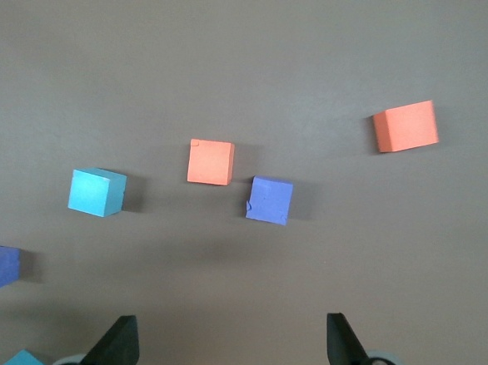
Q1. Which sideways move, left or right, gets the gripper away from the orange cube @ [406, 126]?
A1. left

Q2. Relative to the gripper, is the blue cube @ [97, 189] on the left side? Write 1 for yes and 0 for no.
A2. 1

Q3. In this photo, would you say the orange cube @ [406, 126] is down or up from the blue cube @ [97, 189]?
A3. up

